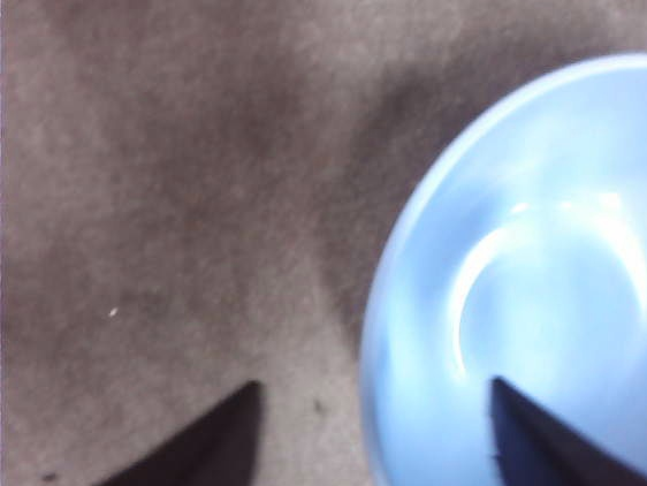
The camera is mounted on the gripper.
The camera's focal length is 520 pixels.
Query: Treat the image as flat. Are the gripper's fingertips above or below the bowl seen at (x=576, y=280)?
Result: below
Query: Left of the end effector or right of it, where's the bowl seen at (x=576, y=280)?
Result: right
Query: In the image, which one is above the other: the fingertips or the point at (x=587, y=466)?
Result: the fingertips
